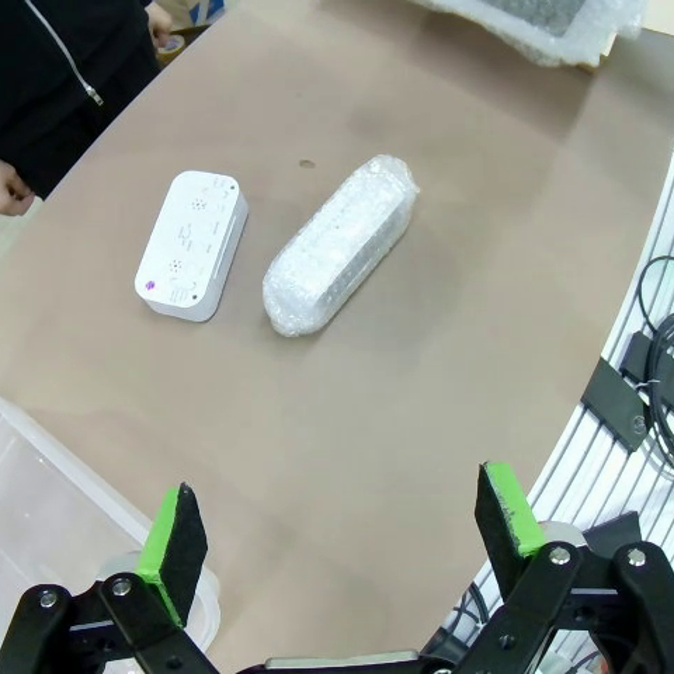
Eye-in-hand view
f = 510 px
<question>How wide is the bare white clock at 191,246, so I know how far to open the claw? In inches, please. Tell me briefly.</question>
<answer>Maybe 3.1 inches.</answer>
